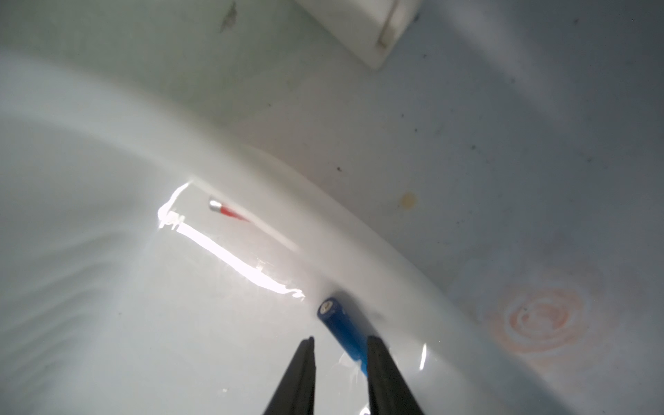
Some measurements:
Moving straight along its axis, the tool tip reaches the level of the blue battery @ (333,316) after 9 mm.
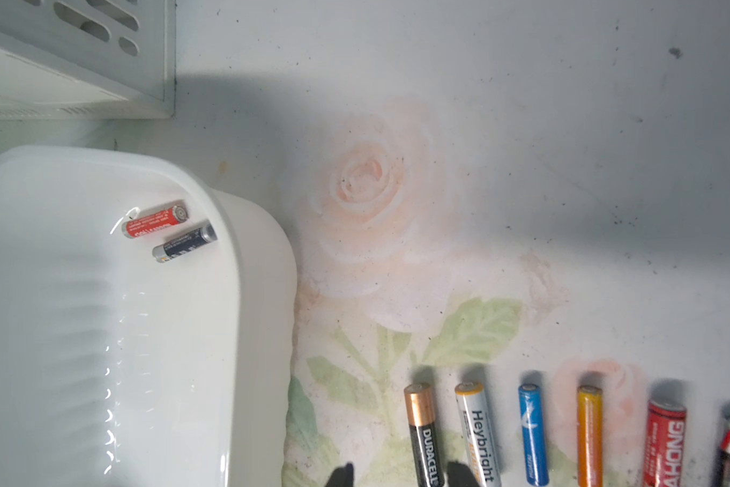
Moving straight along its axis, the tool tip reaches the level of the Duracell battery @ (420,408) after 68 mm.
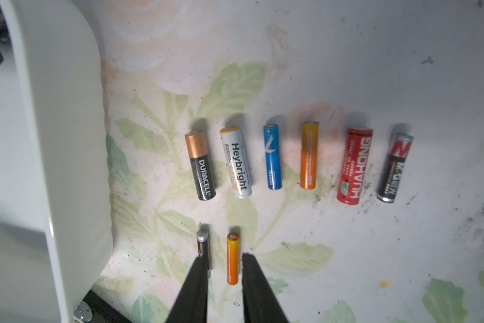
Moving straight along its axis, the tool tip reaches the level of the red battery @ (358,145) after 52 mm.
